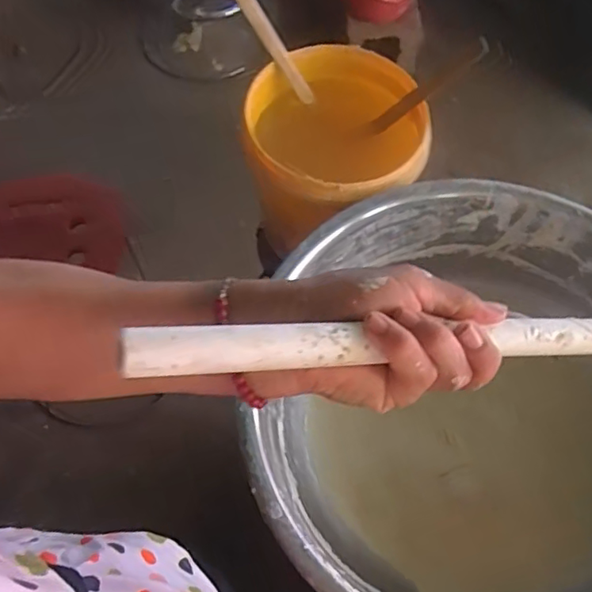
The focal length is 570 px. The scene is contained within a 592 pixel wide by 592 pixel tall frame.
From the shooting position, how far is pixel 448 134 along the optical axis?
1.791 metres

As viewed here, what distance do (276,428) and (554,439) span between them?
39.7 centimetres

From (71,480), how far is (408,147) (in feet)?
3.223

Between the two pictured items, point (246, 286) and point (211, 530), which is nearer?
point (246, 286)

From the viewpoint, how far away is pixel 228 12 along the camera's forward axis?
1766mm

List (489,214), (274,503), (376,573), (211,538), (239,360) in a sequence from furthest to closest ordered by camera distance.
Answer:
(211,538), (489,214), (376,573), (274,503), (239,360)

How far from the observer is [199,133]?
205.8 centimetres

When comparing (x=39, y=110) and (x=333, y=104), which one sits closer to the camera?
(x=333, y=104)

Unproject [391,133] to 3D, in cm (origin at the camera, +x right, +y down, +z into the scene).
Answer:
(15.1, -25.0, 90.7)

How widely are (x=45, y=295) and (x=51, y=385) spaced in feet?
0.159

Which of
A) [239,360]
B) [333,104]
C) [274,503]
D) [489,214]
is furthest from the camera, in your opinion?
[333,104]

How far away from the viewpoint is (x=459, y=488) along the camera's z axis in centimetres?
72.0

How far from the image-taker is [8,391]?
1.041 feet

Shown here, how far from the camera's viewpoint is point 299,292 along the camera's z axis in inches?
11.00

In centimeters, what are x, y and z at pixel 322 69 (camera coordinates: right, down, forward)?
(4.3, -33.5, 88.5)

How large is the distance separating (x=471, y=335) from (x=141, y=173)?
6.135 feet

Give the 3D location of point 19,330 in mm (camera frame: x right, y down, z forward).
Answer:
(-134, 18, 288)

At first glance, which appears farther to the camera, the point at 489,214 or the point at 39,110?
the point at 39,110

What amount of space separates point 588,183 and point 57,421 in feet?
5.483

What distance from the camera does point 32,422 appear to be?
50.12 inches

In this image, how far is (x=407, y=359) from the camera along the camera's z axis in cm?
25.3

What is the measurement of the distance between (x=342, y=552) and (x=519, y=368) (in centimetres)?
36.3

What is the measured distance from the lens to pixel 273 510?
554mm
